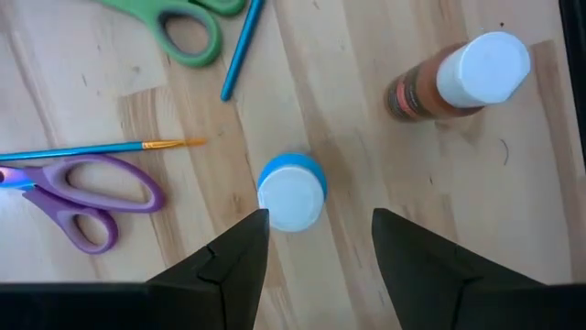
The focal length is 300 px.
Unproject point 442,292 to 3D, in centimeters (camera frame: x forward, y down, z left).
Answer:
(6.5, 2.8, -3.3)

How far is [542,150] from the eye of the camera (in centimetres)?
21.2

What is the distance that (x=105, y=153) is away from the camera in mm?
219

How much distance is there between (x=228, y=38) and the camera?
0.682 ft

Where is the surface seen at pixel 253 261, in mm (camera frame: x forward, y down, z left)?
(81, 26, 12)

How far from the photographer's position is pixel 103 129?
0.715ft

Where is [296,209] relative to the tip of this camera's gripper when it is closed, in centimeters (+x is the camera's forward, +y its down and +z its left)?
(0.9, -0.3, 1.0)

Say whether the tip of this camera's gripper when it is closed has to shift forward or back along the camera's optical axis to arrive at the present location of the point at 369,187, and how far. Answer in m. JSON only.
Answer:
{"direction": "forward", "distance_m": 0.109}

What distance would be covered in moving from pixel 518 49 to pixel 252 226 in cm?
11.7

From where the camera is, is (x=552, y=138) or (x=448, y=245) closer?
(x=448, y=245)

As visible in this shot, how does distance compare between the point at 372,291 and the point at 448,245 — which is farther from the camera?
the point at 372,291

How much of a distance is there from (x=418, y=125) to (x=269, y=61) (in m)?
0.116

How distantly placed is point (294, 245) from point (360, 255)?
0.051m

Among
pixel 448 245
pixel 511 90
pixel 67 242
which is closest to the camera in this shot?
pixel 448 245

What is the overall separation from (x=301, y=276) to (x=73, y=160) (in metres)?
0.190

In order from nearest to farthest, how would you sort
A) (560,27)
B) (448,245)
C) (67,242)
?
(448,245) < (560,27) < (67,242)

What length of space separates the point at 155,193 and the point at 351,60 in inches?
6.71

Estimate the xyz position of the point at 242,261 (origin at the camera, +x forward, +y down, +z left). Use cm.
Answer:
(7.0, 2.2, 1.3)

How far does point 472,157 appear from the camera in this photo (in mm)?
214

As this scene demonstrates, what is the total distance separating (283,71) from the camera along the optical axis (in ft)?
0.688

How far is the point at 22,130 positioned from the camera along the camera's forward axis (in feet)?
0.720

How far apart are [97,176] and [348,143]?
19.0 cm

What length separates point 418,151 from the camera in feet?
0.703

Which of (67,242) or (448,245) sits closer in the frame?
(448,245)

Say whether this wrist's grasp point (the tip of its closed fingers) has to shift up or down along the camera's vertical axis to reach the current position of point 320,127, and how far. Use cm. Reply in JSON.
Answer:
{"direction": "up", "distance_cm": 4.8}

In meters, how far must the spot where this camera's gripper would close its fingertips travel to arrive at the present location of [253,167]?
0.118

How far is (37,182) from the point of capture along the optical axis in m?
0.215
